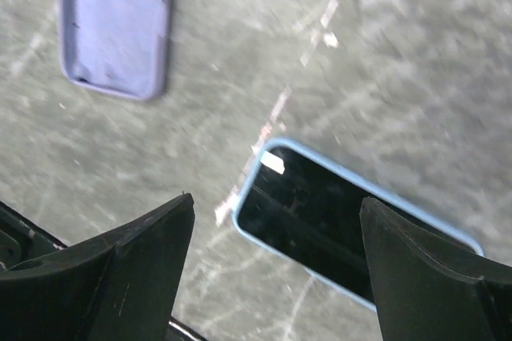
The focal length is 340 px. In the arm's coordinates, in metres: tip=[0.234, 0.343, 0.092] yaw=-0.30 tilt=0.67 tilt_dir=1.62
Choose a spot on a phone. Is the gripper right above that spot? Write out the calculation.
Phone: at (295, 214)
Going straight down, the gripper lands at: (310, 163)
Offset right in the image: about -0.009 m
Offset up in the image: about -0.035 m
Image right, in the arm's axes = (cos(yaw), sin(yaw)) = (cos(-0.30), sin(-0.30)) = (0.955, -0.296)
Image up, in the arm's axes = (-sin(yaw), cos(yaw)) = (0.296, 0.955)
Move = offset right * image right + offset up * image up = -0.009 * (0.955, -0.296) + (-0.035) * (0.296, 0.955) = (-0.019, -0.031) m
New position = tip + move = (0.234, 0.343) + (-0.019, -0.031) = (0.215, 0.312) m
Length of the move = sqrt((-0.019)^2 + (-0.031)^2) = 0.036 m
Lined up (within 0.02 m)? 0.036 >= 0.02, so no
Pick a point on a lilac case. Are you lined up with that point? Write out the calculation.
Lilac case: at (113, 2)
Going straight down, the gripper lands at: (310, 163)
Offset right in the image: about -0.134 m
Offset up in the image: about 0.101 m
Image right, in the arm's axes = (cos(yaw), sin(yaw)) = (cos(-0.30), sin(-0.30)) = (0.955, -0.296)
Image up, in the arm's axes = (-sin(yaw), cos(yaw)) = (0.296, 0.955)
Move = offset right * image right + offset up * image up = -0.134 * (0.955, -0.296) + 0.101 * (0.296, 0.955) = (-0.098, 0.136) m
New position = tip + move = (0.234, 0.343) + (-0.098, 0.136) = (0.136, 0.479) m
Length of the move = sqrt((-0.098)^2 + 0.136^2) = 0.168 m
Lined up (within 0.02 m)? 0.168 >= 0.02, so no
